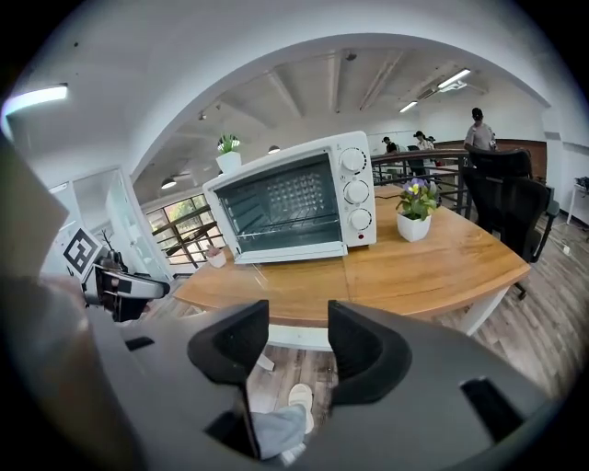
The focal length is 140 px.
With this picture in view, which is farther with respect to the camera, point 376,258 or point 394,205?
point 394,205

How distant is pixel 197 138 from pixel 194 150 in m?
0.821

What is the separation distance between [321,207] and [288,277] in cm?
33.2

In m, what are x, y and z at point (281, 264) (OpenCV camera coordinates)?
(-0.046, 0.085, 0.377)

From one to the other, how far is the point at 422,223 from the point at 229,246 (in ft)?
1.778

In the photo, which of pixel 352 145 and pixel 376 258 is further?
pixel 376 258

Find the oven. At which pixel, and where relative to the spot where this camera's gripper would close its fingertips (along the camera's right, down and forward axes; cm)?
(290, 207), offset (-2.4, -16.4, 46.9)

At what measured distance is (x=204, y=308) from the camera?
0.976 feet

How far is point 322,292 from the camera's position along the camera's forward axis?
257 mm

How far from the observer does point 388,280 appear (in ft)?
0.762

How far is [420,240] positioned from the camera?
0.294 m

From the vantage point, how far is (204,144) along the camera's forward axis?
3.810m

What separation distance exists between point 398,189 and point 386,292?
83.6 cm

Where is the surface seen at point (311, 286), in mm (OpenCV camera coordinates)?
(28, 110, 278)

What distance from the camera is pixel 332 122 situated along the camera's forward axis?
4.371 metres

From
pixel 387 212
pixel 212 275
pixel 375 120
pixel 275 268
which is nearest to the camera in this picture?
pixel 275 268

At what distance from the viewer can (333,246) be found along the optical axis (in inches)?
13.26

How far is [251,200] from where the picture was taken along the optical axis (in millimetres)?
518
